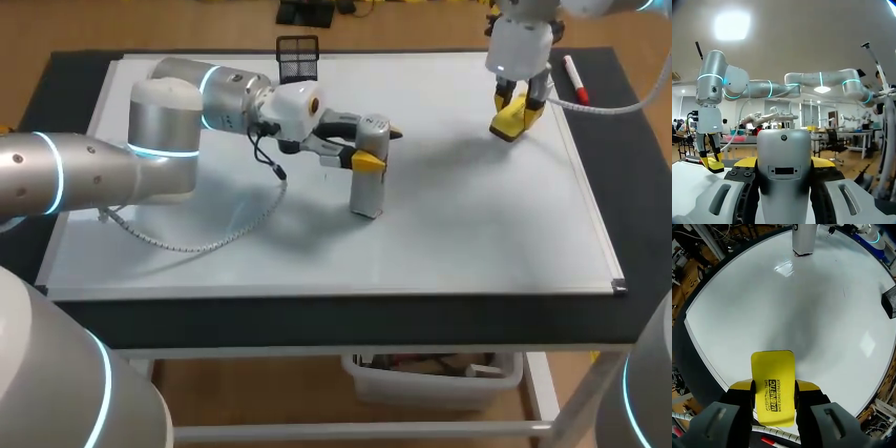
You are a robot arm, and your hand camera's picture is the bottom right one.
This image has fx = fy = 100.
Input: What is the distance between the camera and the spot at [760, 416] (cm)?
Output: Approximately 8.4 centimetres.
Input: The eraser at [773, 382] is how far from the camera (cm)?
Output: Close to 9.2 centimetres.
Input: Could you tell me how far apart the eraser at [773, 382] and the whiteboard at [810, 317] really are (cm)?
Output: Straight line: 13.3 centimetres.
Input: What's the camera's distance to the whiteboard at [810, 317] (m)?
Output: 0.179 metres.
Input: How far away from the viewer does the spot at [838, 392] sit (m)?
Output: Somewhere near 0.159 metres.
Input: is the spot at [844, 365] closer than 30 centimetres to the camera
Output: yes
